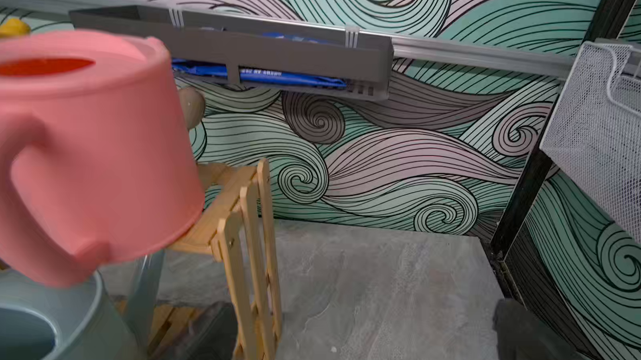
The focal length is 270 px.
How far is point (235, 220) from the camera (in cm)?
22.1
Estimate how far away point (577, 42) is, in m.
0.456
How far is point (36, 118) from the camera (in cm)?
12.2
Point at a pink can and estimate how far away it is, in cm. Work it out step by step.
Location: (93, 156)
Endpoints: (86, 31), (86, 278)
Size in pixels = 278 - 31 = 247 px
True size: about 13.6 cm
Distance from the camera = focal length * true size / size in pixels = 270 * 13.6 / 247 = 14.9 cm
